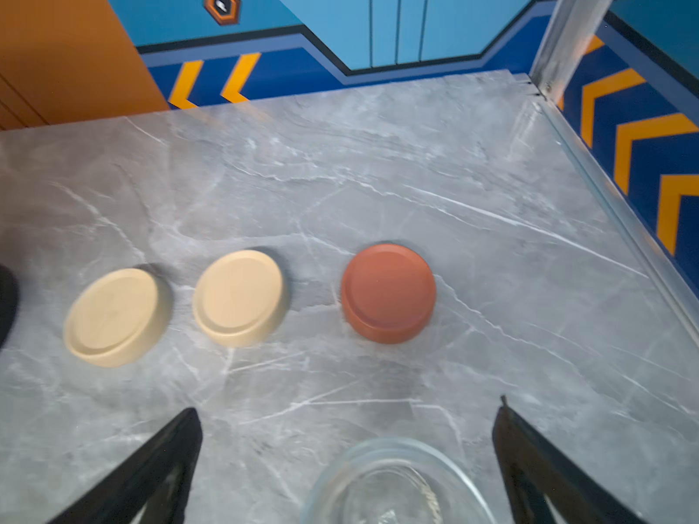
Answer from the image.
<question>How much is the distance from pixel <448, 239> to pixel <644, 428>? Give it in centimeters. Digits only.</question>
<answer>18.9</answer>
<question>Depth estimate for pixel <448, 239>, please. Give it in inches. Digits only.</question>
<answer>11.7</answer>
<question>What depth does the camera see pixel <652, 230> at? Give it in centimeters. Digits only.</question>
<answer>33.1</answer>
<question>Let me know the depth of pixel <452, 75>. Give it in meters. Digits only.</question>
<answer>0.464</answer>
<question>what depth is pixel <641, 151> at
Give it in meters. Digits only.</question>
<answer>0.332</answer>
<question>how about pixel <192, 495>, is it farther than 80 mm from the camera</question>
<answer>yes</answer>
